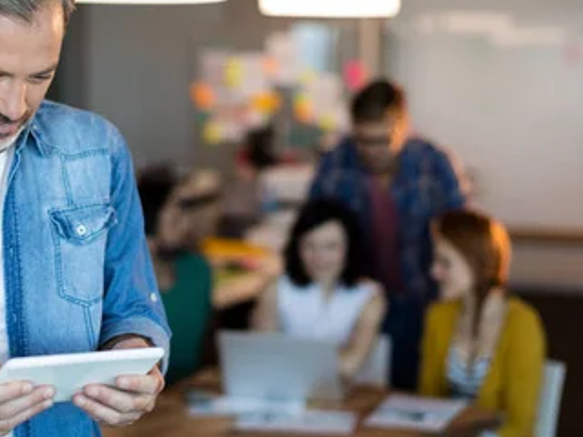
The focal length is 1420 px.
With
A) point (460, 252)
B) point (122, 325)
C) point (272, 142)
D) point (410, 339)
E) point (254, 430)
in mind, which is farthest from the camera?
point (272, 142)

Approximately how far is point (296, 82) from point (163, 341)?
8.56m

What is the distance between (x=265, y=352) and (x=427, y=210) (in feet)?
5.37

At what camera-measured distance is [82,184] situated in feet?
6.47

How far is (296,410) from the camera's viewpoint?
11.9ft

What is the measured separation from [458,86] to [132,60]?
247 centimetres

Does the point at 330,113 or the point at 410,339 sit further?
the point at 330,113

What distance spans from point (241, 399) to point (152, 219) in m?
1.11

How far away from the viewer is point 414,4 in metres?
10.3

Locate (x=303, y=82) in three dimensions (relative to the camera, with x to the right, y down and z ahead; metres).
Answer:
(0.09, -1.00, 10.46)

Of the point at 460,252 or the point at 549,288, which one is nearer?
the point at 460,252

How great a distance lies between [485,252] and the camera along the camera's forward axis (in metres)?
4.03

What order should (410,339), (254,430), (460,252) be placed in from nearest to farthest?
(254,430) → (460,252) → (410,339)

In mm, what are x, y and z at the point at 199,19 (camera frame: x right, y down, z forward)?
(-688, -1491, 10590)

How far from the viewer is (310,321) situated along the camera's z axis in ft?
14.1

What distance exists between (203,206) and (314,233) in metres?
2.35

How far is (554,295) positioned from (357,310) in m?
6.10

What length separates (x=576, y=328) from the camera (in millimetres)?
8900

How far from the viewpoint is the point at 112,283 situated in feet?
6.71

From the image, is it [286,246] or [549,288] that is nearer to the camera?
[286,246]

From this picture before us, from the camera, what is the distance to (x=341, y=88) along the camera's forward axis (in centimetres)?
1044

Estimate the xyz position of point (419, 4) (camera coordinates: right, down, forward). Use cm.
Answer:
(93, -155, 1029)

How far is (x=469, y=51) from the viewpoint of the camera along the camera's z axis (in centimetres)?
1024
